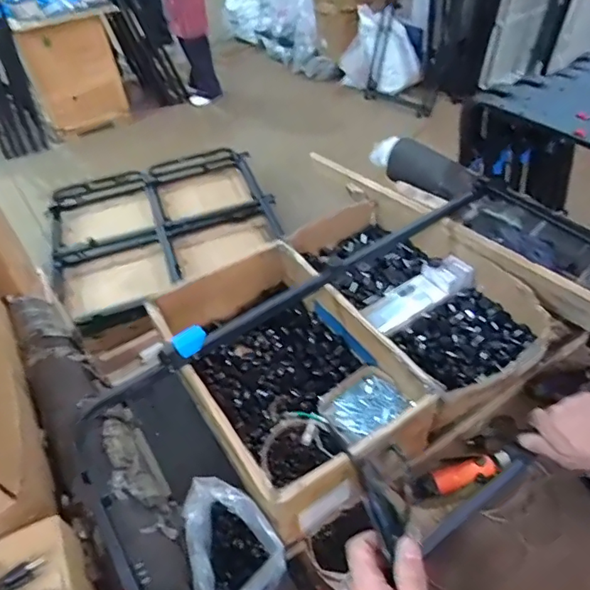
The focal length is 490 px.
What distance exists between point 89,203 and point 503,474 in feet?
7.89

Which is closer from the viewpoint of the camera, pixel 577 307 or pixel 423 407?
pixel 423 407

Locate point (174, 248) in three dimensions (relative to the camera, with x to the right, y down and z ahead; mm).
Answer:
(-569, -217, 2318)

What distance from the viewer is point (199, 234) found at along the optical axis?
7.749 feet

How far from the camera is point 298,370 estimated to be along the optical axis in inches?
41.93

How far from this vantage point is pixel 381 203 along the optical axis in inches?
52.08

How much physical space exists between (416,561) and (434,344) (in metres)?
0.65

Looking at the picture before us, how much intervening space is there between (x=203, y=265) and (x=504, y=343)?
157.8cm

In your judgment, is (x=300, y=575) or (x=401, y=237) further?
(x=401, y=237)

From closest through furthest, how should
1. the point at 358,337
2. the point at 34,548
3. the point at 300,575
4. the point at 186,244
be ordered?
1. the point at 34,548
2. the point at 300,575
3. the point at 358,337
4. the point at 186,244

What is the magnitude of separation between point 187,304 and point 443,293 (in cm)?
56.5

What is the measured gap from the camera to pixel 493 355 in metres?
1.05

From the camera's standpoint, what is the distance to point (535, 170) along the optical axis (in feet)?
4.88

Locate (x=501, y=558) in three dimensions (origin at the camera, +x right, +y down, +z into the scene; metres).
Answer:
(0.568, 0.725, 1.356)

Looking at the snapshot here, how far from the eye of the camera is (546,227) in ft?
3.49

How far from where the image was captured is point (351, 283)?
123.5 cm

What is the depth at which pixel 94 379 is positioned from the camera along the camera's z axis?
89.8 centimetres

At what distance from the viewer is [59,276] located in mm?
2195

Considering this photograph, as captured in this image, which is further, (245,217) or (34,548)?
(245,217)

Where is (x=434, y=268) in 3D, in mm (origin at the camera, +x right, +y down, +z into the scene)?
(318, -61, 1127)

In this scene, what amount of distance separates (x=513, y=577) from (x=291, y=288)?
99.7 cm

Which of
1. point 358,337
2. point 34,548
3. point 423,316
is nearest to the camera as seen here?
point 34,548

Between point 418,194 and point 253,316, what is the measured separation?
0.56 meters
